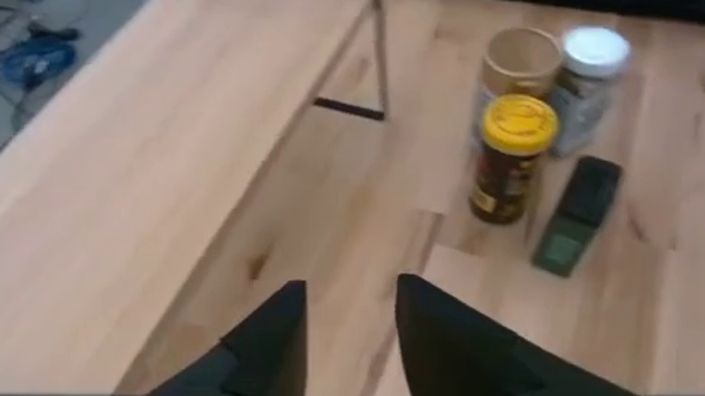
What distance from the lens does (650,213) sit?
0.433m

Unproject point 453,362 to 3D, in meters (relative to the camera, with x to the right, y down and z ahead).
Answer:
(0.016, 0.026, 0.077)

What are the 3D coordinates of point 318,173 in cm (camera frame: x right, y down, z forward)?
(-3.5, -2.4, 48.6)

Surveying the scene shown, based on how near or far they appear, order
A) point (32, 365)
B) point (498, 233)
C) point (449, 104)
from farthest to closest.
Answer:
point (449, 104), point (498, 233), point (32, 365)

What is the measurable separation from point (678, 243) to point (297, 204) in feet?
1.051

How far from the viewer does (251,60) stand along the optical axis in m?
0.365

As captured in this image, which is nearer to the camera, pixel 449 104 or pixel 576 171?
pixel 576 171

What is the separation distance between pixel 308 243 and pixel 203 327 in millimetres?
117

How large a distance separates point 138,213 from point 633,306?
0.366 metres

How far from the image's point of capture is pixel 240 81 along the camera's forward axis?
0.351 metres

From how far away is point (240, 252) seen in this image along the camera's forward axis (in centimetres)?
43.7

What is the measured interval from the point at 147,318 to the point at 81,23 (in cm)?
213.1

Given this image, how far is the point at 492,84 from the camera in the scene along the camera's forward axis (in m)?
0.402

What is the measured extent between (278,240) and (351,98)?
0.630 ft

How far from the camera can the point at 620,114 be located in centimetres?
49.9

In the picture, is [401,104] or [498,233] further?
[401,104]

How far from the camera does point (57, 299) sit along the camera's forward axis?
0.847 ft

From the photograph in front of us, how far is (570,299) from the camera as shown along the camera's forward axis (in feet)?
1.287

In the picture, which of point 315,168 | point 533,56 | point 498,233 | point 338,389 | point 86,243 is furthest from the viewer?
point 315,168

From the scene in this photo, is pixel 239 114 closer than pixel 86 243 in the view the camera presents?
No

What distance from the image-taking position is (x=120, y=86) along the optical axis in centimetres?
36.2

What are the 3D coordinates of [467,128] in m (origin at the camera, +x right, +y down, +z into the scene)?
(0.114, -0.070, 0.505)

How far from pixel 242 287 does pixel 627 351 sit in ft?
0.992
